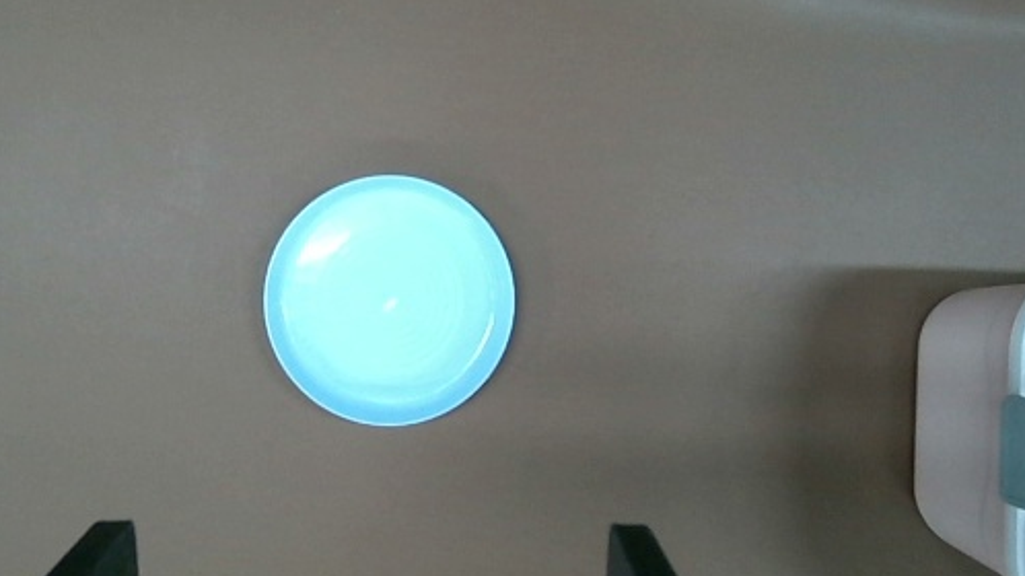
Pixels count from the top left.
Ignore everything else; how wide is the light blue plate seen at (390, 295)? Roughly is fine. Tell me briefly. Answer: The real-world width of the light blue plate seen at (390, 295) is close to 19 cm.
